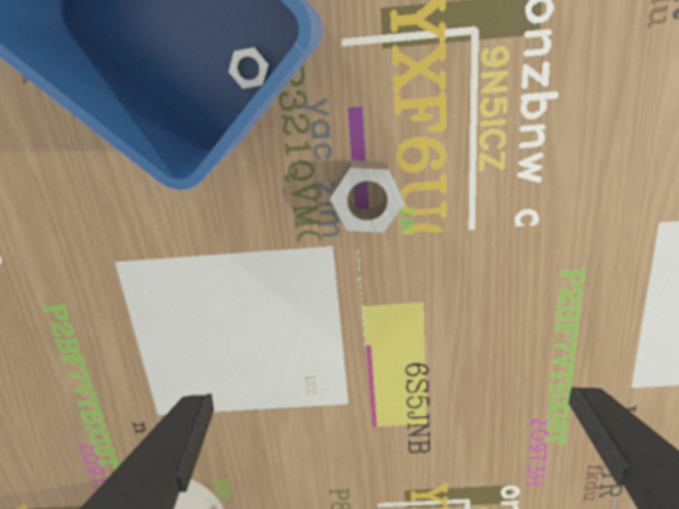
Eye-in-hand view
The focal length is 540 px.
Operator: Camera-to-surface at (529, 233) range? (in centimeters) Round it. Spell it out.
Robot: Twenty-nine centimetres.
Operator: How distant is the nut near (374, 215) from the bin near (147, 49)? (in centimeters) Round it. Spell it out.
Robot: Thirteen centimetres.
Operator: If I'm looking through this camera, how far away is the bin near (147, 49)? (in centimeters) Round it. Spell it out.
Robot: Twenty-six centimetres.
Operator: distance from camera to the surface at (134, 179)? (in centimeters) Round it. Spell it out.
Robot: Twenty-nine centimetres.
